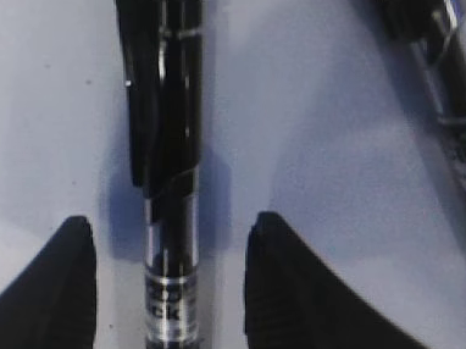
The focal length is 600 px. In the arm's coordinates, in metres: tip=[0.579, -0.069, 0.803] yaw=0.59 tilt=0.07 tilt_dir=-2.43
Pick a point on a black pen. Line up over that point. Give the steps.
Black pen: at (168, 129)
Where the gripper would land: (166, 231)
Error right in the image ≈ 0.000 m
Error up in the image ≈ 0.023 m
Image right, in the arm's axes = (cos(yaw), sin(yaw)) = (cos(0.59), sin(0.59)) = (0.831, 0.556)
Image up, in the arm's axes = (-sin(yaw), cos(yaw)) = (-0.556, 0.831)
Move = error right × image right + error up × image up = 0.000 × (0.831, 0.556) + 0.023 × (-0.556, 0.831) = (-0.013, 0.019) m
Goal = tip + move = (0.579, -0.069) + (-0.013, 0.019) = (0.566, -0.050) m
Distance to move = √((-0.013)² + 0.019²) = 0.023 m
Lined up already (within 0.02 m)? 0.023 ≥ 0.02, so no
